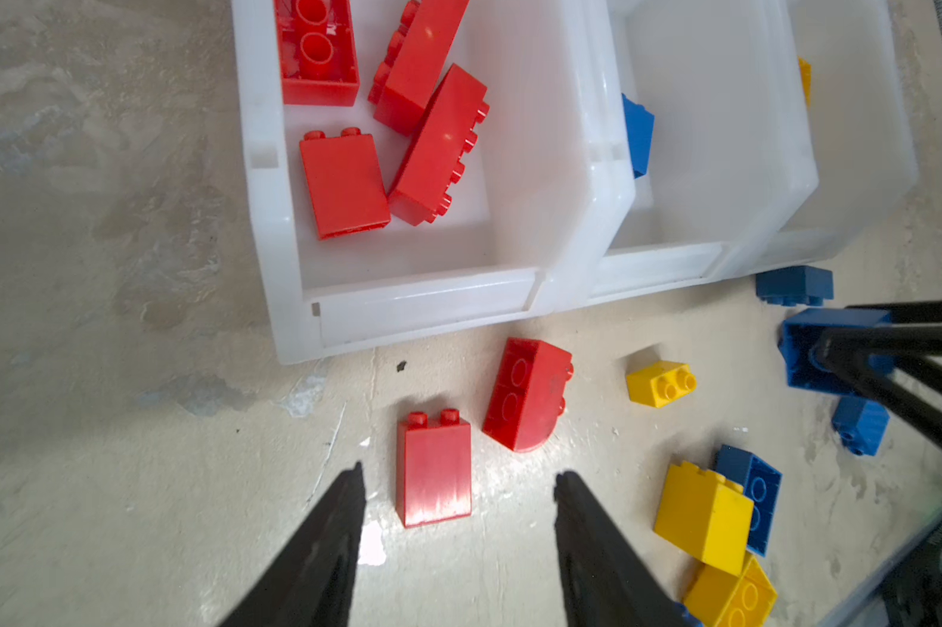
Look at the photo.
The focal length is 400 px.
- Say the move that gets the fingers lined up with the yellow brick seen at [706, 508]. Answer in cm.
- 13.4cm right / 12.0cm down
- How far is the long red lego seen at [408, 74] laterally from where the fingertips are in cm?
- 2.1cm left
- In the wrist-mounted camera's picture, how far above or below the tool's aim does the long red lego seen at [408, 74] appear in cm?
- 8.0cm up
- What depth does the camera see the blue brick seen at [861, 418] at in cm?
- 29.9cm
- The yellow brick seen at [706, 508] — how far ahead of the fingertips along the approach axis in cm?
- 7.7cm
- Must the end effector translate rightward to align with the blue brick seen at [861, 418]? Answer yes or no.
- Yes
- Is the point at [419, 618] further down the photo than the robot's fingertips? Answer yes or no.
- Yes
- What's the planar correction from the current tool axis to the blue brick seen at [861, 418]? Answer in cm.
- 30.0cm right / 14.1cm down
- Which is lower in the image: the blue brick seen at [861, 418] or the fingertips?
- The fingertips
